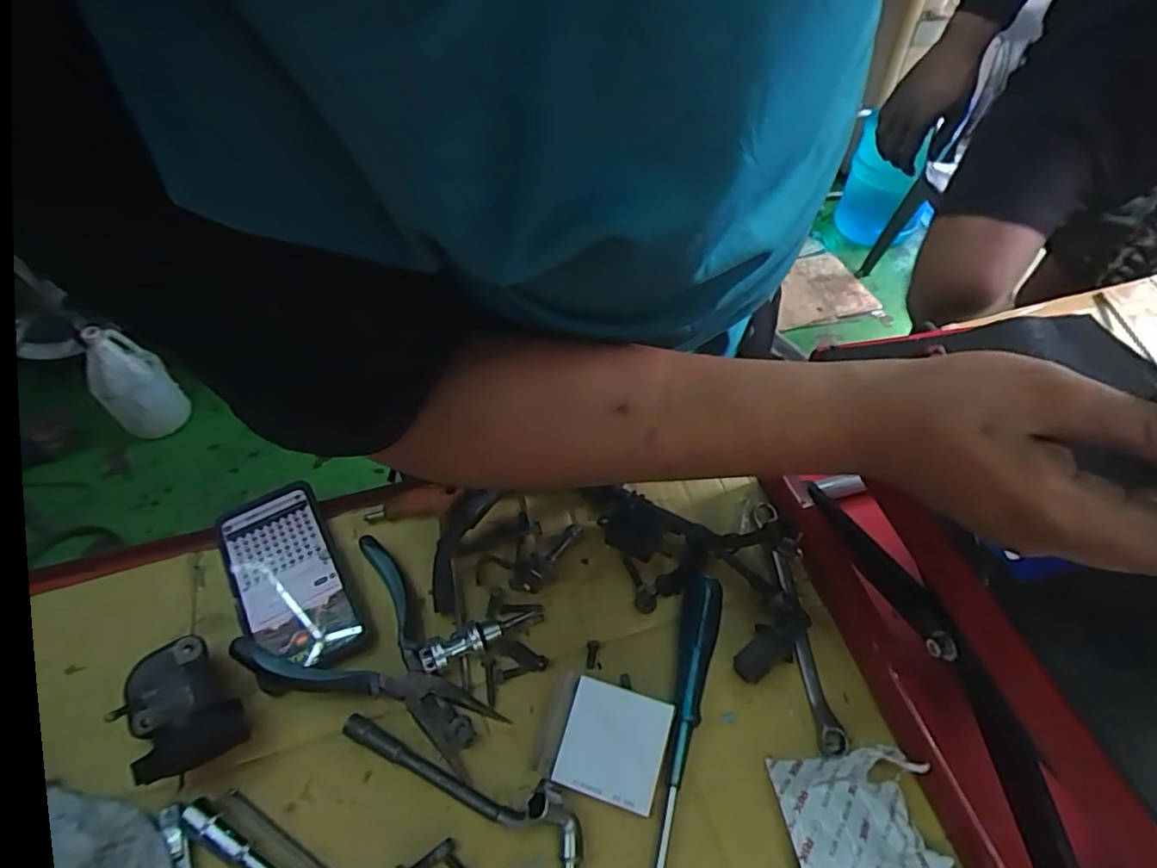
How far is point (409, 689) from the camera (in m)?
0.407
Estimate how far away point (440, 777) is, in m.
0.384
